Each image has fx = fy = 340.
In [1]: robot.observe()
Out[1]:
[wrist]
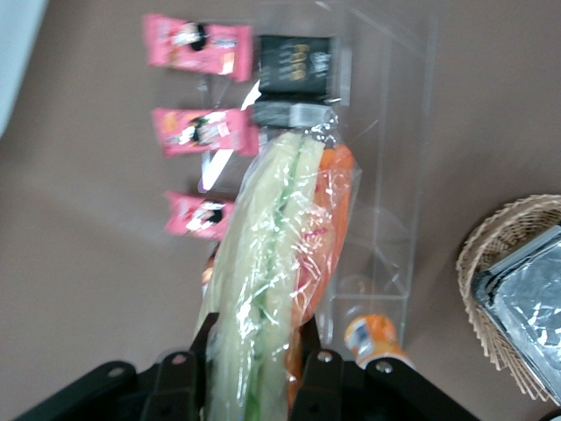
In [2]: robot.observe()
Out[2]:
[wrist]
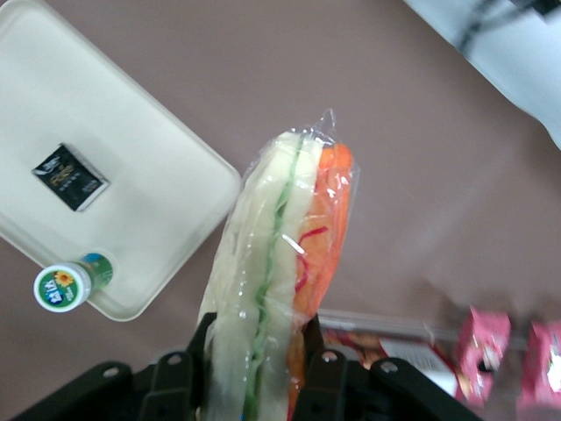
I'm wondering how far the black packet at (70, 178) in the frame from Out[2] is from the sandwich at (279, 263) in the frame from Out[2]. 393 mm
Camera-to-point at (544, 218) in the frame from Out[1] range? 449 mm from the camera.
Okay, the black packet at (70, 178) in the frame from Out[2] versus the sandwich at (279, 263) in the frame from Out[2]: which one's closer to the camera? Going with the sandwich.
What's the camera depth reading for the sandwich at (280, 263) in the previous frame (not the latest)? 141 mm, roughly.
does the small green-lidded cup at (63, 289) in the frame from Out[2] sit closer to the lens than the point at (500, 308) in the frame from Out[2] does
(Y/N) Y
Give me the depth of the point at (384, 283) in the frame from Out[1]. Approximately 502 mm.
